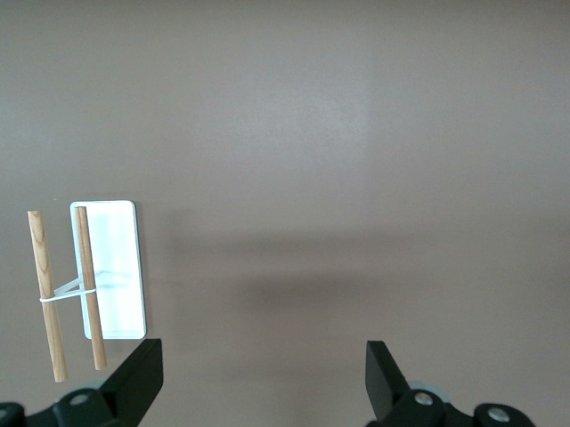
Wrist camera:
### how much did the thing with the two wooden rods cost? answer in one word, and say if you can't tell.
unknown

### how far between the rack at pixel (120, 267) and the point at (375, 366)
(in inches) Use a full sentence.
The rack at pixel (120, 267) and the point at (375, 366) are 21.6in apart.

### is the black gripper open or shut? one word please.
open

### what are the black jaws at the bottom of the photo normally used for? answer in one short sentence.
they're used for gripping and picking things up.

### Of the point at (150, 56) and the point at (375, 366), which sits deeper in the scene? Use a full sentence.
Comparing how far the point at (150, 56) and the point at (375, 366) are from the camera, the farther is the point at (150, 56).

